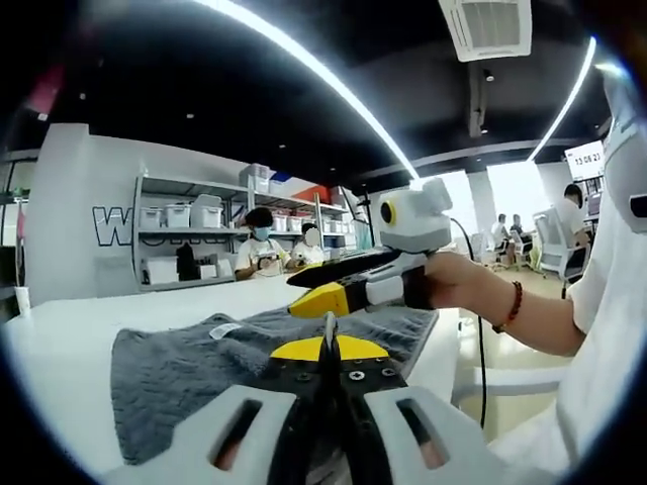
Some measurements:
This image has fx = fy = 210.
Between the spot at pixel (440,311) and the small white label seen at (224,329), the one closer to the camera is the small white label seen at (224,329).
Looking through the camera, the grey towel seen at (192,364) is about 0.6 ft away.
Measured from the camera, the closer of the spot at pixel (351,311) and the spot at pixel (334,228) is the spot at pixel (351,311).
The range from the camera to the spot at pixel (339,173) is 16.2 ft.
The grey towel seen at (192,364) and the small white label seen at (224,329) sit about 0.4 ft from each other.
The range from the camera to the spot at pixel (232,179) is 10.3 ft.
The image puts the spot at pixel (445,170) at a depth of 16.4 ft.
